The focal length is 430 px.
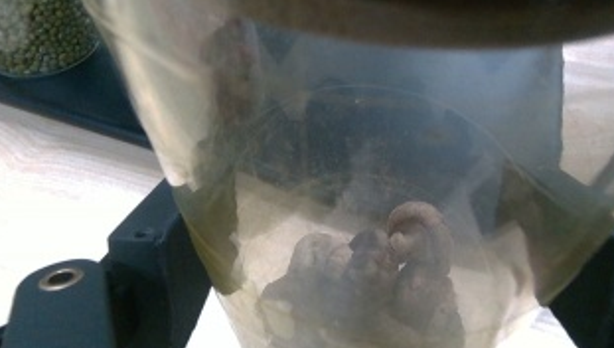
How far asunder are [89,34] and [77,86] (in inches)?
1.36

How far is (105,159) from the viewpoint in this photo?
222 mm

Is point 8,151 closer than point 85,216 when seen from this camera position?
No

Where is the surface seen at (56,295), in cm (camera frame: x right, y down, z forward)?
(-3.5, 1.7, 6.2)

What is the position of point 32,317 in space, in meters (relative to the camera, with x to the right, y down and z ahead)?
(-0.036, 0.019, 0.058)

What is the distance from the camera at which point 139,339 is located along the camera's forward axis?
2.96 inches

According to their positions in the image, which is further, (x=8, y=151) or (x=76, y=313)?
(x=8, y=151)

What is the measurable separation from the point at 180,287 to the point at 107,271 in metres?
0.013

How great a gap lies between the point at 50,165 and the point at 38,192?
0.016 metres

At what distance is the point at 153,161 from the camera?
0.726 ft

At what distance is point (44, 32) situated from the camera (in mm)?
230

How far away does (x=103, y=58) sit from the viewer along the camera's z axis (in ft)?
0.833

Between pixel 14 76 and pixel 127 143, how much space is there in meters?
0.080

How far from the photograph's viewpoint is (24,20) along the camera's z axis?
0.221 meters

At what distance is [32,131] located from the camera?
234 mm

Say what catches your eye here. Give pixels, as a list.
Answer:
- jar [358,216]

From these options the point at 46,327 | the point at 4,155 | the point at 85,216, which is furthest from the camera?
the point at 4,155

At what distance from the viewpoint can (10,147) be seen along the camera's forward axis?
0.227m
